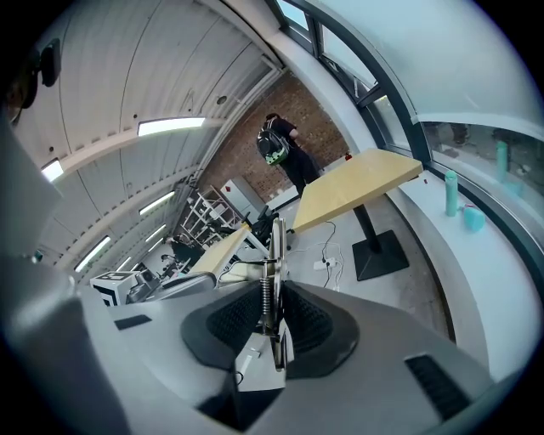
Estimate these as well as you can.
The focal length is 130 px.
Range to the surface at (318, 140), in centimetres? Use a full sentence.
The surface at (318, 140) is at a depth of 257 cm.
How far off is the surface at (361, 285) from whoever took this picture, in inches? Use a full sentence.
The surface at (361, 285) is at a depth of 31 in.
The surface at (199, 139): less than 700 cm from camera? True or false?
true
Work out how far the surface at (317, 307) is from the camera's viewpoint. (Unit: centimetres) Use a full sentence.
The surface at (317, 307) appears at a camera distance of 7 cm.
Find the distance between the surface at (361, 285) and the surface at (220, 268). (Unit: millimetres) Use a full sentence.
The vector from the surface at (361, 285) to the surface at (220, 268) has a length of 1073 mm.
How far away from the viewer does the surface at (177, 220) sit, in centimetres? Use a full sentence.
From the lens, the surface at (177, 220) is about 511 cm away.
